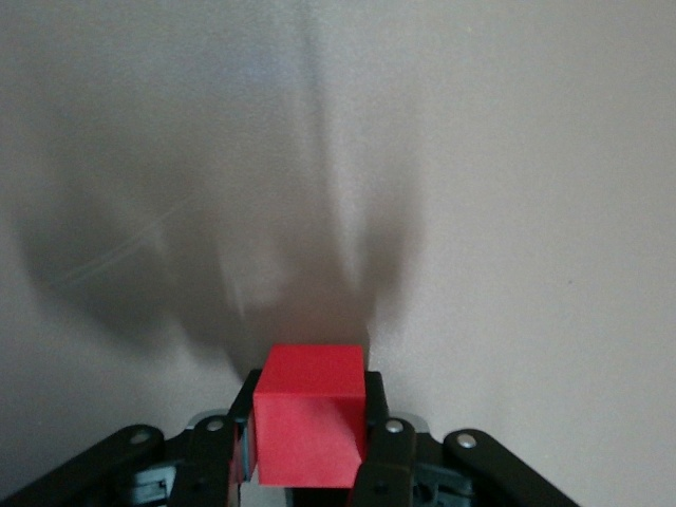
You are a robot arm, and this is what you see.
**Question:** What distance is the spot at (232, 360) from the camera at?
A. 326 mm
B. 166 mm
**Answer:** B

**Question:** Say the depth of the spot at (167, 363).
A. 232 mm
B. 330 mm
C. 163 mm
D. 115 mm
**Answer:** C

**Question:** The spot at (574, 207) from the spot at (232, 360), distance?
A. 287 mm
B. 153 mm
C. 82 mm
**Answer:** B

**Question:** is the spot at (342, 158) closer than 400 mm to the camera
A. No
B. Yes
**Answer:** B

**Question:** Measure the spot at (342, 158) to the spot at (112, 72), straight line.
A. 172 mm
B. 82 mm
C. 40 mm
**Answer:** B

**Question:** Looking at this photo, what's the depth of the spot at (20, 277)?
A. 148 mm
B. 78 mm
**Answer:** A

